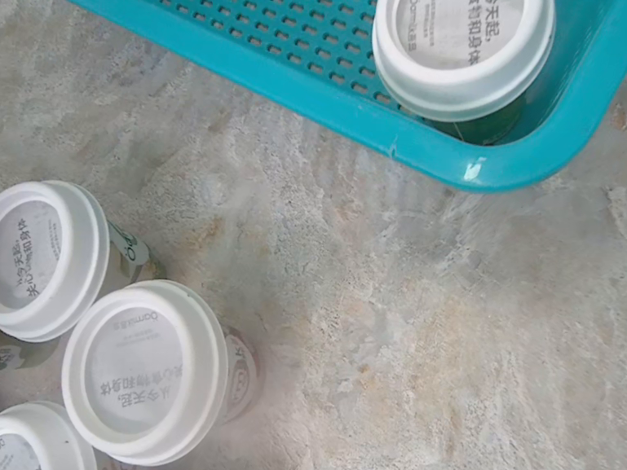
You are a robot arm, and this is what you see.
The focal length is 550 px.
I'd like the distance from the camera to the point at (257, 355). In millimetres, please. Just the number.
298
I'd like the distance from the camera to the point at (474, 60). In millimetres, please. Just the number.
209
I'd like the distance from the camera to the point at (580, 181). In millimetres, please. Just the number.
255
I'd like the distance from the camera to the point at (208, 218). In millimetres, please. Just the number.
331
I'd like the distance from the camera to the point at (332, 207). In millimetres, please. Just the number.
302
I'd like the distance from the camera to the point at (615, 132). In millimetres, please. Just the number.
254
